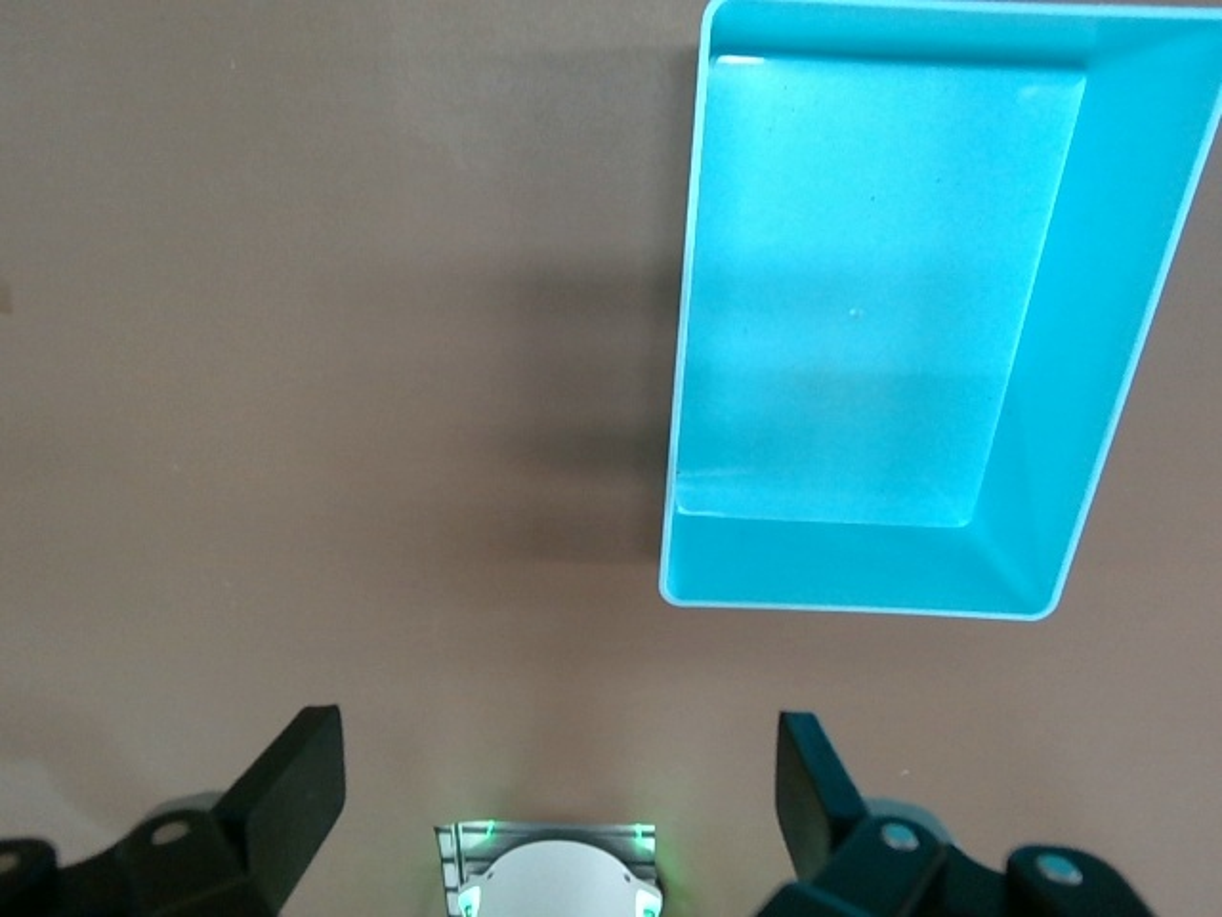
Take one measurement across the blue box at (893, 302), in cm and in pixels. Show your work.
Real size ≈ 25.3 cm
Endpoints: (684, 287), (1150, 322)
Size in pixels = sqrt((1150 - 684)^2 + (322 - 287)^2) = 467 px
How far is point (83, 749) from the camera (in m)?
0.63
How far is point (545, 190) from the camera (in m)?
0.45
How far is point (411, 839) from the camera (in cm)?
66.5
